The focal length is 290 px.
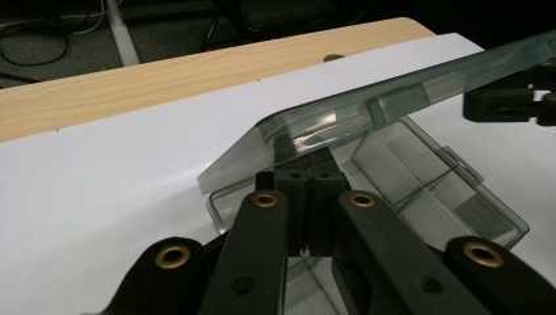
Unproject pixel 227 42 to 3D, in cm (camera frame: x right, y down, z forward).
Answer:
(-23.9, -54.3, 134.1)

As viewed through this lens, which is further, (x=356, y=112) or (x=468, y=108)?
(x=468, y=108)

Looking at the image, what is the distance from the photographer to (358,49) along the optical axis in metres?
0.448

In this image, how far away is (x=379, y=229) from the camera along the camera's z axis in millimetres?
63

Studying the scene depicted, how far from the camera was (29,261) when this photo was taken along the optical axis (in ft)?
0.593

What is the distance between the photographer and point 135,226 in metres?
0.205

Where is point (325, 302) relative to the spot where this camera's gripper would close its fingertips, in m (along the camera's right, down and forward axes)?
(0.023, 0.097, 0.081)

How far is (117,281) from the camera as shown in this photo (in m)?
0.182

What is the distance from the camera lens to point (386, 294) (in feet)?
0.168

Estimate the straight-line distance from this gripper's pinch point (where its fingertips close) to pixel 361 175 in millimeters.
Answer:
166

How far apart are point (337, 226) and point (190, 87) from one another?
29.9 centimetres

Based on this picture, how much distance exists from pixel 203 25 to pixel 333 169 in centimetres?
167.7

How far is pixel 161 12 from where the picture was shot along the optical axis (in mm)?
1543

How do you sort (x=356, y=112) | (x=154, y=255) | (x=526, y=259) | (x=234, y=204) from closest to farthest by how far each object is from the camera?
1. (x=154, y=255)
2. (x=356, y=112)
3. (x=234, y=204)
4. (x=526, y=259)

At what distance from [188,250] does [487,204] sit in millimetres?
247

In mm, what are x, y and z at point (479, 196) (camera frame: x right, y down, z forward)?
(163, 31, 228)

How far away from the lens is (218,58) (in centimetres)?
37.4

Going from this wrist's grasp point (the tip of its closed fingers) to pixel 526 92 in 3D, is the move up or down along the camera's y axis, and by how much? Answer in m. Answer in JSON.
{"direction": "up", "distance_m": 0.046}

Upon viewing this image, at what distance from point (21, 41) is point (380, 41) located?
1504mm

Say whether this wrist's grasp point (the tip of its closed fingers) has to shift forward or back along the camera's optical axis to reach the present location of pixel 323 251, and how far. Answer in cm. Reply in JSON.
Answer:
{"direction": "back", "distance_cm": 2.5}

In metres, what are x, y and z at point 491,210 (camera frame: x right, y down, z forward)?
(0.168, 0.042, 0.223)

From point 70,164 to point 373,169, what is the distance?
252mm

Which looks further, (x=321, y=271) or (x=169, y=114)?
(x=169, y=114)

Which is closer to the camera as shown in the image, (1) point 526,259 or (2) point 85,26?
(1) point 526,259

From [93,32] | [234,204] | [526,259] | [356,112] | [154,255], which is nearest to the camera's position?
[154,255]

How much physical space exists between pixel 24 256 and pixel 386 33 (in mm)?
546

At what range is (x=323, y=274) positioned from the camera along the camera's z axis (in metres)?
0.204
